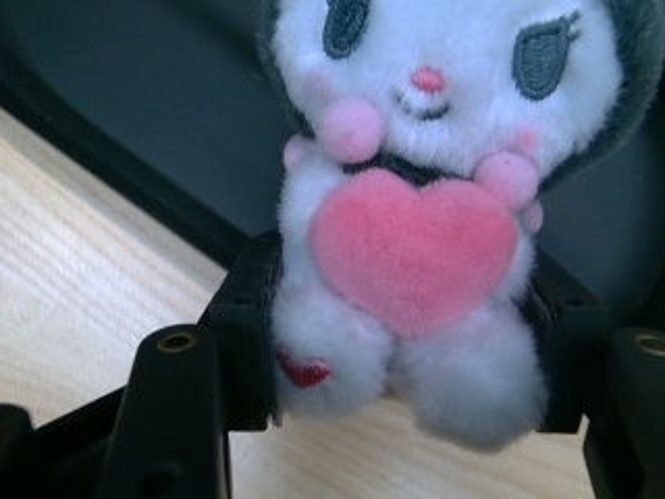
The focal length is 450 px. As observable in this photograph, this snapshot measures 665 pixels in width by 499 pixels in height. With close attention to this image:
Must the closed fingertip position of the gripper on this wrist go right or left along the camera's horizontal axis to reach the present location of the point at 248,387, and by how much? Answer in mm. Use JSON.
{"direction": "left", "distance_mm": 27}

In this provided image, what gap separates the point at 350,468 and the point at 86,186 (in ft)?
0.456

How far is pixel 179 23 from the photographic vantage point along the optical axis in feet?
0.544

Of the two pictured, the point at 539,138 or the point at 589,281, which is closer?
the point at 539,138

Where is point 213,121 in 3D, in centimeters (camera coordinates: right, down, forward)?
(-4.3, -4.6, 16.5)

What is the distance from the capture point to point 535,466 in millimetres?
162

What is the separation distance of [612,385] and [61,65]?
192 mm

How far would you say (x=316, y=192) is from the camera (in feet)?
0.214

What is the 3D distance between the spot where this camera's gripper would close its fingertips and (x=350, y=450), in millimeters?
83

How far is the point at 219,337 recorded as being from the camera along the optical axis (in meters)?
0.071

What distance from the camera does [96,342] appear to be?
16.3cm

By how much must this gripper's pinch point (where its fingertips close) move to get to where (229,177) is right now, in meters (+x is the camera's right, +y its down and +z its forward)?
(-0.050, -0.032, 0.052)

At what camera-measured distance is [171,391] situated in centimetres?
5.8

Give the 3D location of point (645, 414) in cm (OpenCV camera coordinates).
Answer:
(3.8, 2.0, 5.3)

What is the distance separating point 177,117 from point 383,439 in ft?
0.453

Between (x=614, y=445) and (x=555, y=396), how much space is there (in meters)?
0.010

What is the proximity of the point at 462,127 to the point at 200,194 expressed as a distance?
12.3cm

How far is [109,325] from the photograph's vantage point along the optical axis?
16.3 cm

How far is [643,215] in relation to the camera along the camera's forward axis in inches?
6.45

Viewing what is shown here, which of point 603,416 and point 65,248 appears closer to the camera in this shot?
point 603,416

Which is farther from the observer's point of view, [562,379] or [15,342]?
[15,342]

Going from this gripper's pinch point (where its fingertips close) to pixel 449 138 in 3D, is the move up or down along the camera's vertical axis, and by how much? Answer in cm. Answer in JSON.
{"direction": "up", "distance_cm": 2.1}

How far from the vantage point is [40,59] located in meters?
0.166

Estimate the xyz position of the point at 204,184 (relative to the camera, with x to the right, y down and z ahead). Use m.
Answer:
(-0.046, -0.024, 0.164)

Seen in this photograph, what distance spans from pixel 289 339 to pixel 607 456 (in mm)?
49
